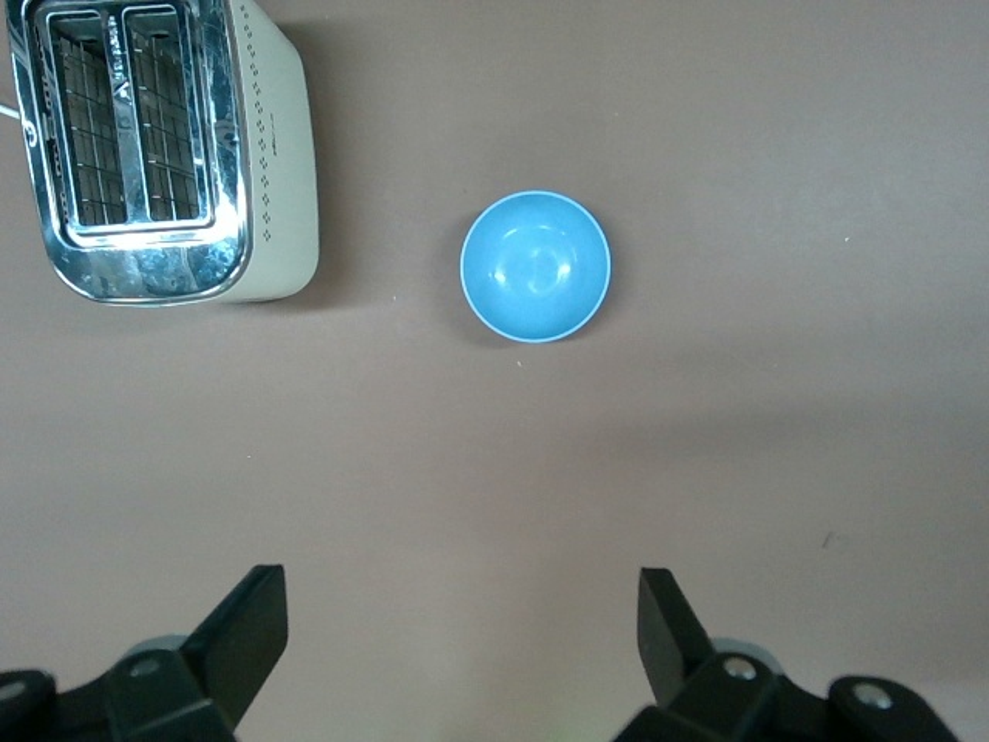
Q: If a vertical line through the gripper splits the frame and I delete the piece lacking the toaster, is it the right or left piece that gets deleted?
A: Right
Q: Which direction in the picture, right or left, would the toaster travel if it were pushed directly away from the gripper?
A: Left
